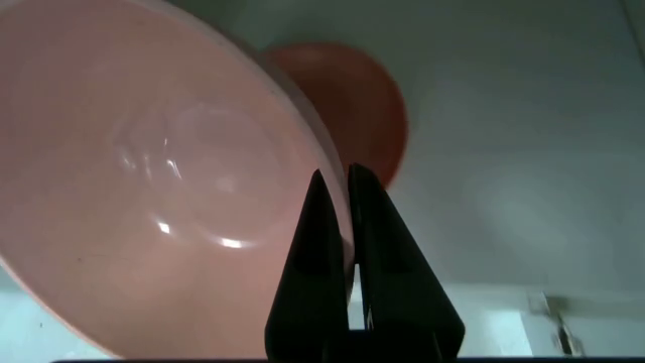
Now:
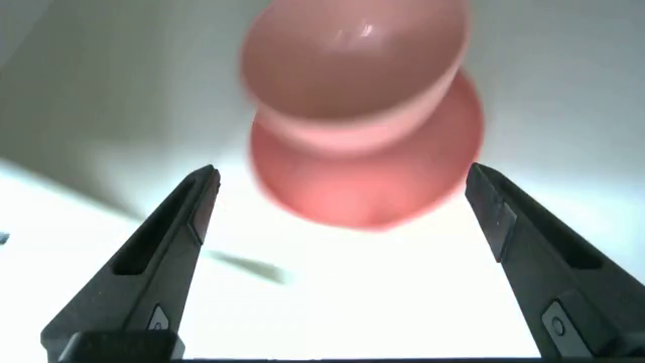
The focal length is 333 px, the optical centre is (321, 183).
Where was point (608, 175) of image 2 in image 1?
[527, 178]
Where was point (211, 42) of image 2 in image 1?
hidden
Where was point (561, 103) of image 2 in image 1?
[481, 108]
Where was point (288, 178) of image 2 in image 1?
hidden
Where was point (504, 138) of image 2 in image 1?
[430, 150]
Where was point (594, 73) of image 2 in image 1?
[507, 75]
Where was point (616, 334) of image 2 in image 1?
on the gripper
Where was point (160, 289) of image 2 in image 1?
on the gripper
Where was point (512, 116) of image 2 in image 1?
[436, 126]
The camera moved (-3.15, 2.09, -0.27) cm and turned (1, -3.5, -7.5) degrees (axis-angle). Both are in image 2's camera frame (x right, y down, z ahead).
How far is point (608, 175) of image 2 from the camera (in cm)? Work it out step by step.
In image 1: (527, 178)
Lens distortion: small
With the camera's turn undone = (527, 178) rotated by (-1, 3.5, 7.5) degrees = (555, 213)
Disparity in x = 555 - 608 = -53 px
Pixels from centre = 555 - 321 = 234 px
Depth = (focal length × move right - pixels from centre × move ahead) / disparity = (333 × (-3.15) - 234 × (-0.27)) / (-53) = (-1048.95 - (-63.18)) / (-53) = -985.77 / (-53) = 18.6 cm
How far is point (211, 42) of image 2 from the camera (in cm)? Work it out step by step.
In image 1: hidden, so can't triangulate
Depth ≈ 29.9 cm
